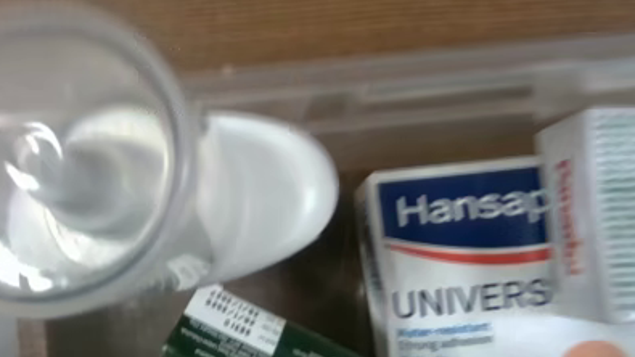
Tell me which of the surface at column 275, row 73 and the Hansaplast box @ column 457, row 283 is more distant from the lens.

The surface at column 275, row 73.

I want to know how far the surface at column 558, row 44 is from the camera. I need it in mm. A rough figure will do.

Approximately 199 mm.

Length of the straight line joining the Hansaplast box @ column 457, row 283 and the surface at column 272, row 65 (mm)? A rough figure will do.

Approximately 104 mm.

